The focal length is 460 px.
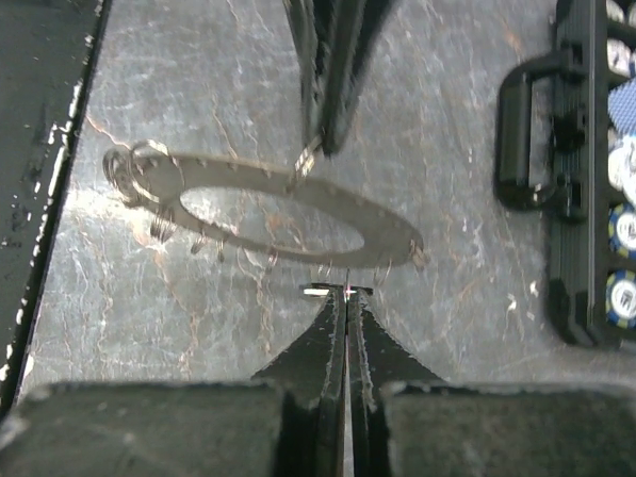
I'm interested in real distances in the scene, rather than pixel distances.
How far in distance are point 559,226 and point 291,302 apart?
216mm

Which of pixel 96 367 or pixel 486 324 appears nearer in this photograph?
pixel 96 367

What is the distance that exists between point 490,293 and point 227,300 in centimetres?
20.0

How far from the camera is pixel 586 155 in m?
0.332

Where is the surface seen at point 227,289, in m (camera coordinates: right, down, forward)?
(-0.061, 0.034, 0.317)

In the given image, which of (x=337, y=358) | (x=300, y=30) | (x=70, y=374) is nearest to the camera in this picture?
(x=337, y=358)

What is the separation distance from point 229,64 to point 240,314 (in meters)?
0.188

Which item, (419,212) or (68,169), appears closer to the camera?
(68,169)

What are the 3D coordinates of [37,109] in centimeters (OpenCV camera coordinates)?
(-18.6, -8.6, 32.1)

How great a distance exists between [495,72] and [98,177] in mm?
334

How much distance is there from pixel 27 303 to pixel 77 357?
0.045 meters

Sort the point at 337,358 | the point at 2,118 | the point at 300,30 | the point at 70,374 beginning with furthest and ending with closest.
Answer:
the point at 2,118 → the point at 70,374 → the point at 300,30 → the point at 337,358

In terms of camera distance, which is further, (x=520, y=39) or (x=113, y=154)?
(x=520, y=39)

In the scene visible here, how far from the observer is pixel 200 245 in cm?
32.0

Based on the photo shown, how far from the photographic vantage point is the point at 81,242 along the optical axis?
30.7 cm

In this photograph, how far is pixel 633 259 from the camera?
32.0 cm

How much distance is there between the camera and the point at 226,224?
0.327 meters

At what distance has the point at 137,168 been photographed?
32.4cm

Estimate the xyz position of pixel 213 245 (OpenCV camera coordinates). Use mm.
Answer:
(-71, 5, 322)

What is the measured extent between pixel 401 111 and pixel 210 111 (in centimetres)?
15.0

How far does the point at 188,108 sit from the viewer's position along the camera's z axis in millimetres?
341

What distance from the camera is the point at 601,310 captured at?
0.306 m

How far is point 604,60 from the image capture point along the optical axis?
35.4 cm
